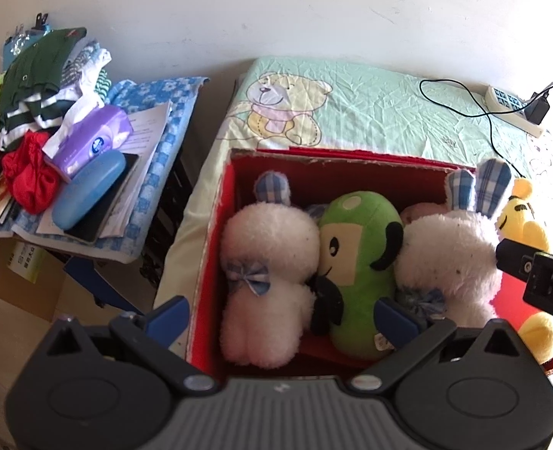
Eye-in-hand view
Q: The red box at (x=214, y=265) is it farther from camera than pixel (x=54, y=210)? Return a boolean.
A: False
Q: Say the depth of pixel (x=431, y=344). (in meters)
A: 0.072 meters.
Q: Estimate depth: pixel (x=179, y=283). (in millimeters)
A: It's about 309 millimeters away.
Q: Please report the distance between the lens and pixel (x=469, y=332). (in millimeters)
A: That's 76 millimeters.
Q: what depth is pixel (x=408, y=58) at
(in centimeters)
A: About 49.9 centimeters.
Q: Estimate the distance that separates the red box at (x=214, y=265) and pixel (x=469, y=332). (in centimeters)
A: It comes to 16.3 centimeters.
